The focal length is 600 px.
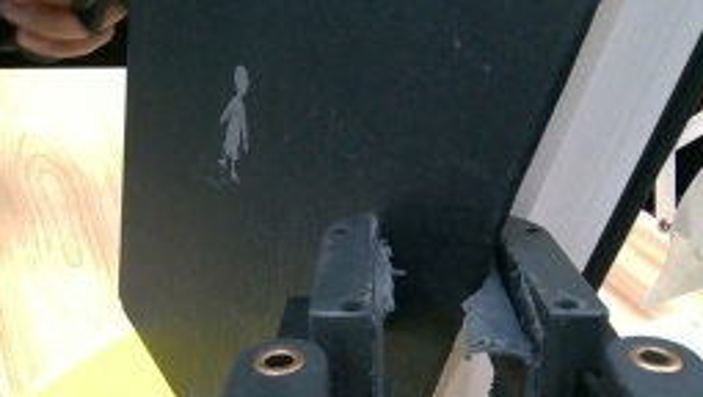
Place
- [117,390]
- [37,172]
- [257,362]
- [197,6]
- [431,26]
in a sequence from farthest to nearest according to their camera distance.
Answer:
1. [37,172]
2. [117,390]
3. [197,6]
4. [431,26]
5. [257,362]

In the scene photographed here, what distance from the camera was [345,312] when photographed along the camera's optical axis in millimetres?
71

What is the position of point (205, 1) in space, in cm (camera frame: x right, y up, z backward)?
(-4.0, 5.5, -17.1)

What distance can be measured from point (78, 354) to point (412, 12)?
10.05 inches

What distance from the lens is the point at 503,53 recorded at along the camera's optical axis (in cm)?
9.7

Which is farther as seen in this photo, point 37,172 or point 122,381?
point 37,172

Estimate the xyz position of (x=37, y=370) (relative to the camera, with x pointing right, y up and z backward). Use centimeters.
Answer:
(-14.0, -7.7, -27.2)

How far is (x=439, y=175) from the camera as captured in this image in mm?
91

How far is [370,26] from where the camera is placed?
0.393ft

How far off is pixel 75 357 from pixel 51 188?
0.481 feet

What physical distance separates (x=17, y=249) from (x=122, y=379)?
0.17 m

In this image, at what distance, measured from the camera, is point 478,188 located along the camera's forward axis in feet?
0.28

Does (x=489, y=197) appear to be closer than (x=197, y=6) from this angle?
Yes

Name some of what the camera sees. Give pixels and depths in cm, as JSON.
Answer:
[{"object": "black cover", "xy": [351, 70], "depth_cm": 12.6}]

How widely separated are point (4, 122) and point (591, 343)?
18.46 inches

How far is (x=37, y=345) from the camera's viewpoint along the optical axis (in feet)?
0.93

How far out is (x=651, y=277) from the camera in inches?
17.65

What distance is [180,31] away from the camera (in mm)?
185
